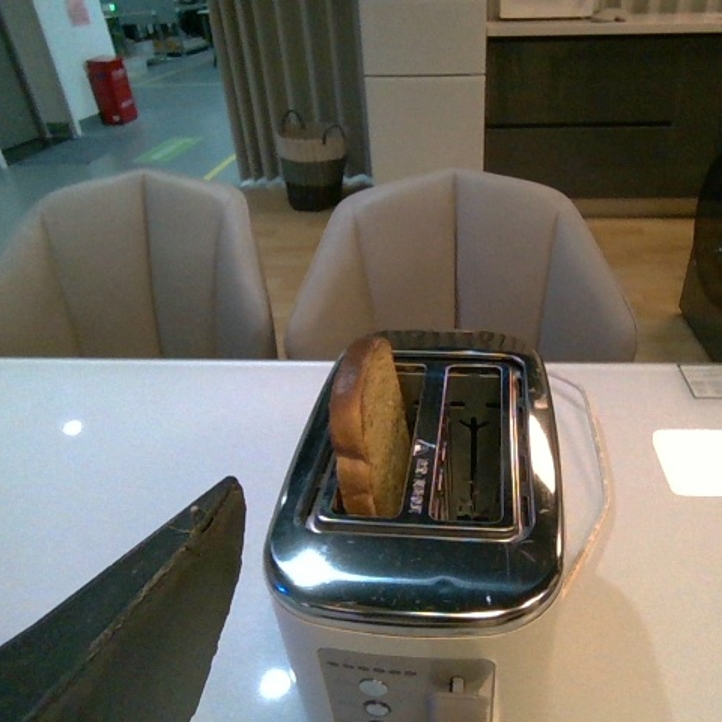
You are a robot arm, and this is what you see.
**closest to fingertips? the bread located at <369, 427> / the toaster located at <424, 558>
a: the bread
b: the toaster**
b

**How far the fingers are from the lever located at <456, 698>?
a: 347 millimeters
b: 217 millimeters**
b

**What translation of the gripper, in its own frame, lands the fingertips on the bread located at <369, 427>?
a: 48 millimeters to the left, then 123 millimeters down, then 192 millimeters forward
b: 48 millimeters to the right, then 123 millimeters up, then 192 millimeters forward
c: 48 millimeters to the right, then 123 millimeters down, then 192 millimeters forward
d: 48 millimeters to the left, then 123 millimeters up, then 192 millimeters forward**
a

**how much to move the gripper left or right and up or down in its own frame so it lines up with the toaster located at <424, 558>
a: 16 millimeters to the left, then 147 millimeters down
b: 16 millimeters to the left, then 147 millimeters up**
a

